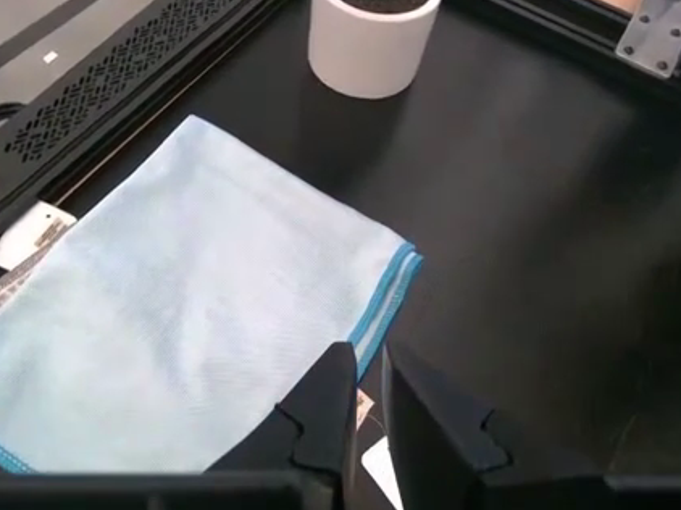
Best lateral move for the gripper to line up with the white tag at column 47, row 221: left.
Horizontal move in the image needed to bring the white tag to the towel at column 218, row 271: right.
